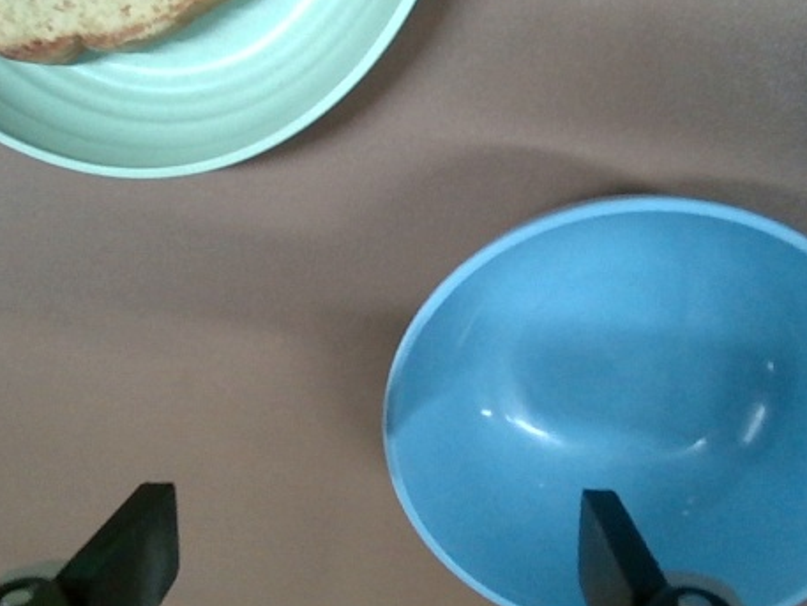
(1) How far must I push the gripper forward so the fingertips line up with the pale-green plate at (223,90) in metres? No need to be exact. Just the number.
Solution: 0.06
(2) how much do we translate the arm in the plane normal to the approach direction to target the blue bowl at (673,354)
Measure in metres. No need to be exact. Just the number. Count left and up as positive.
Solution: (-0.09, 0.03)
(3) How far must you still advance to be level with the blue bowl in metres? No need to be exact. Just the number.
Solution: 0.06
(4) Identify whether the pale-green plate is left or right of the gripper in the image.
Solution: left
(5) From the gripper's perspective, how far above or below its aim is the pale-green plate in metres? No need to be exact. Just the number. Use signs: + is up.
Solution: 0.11
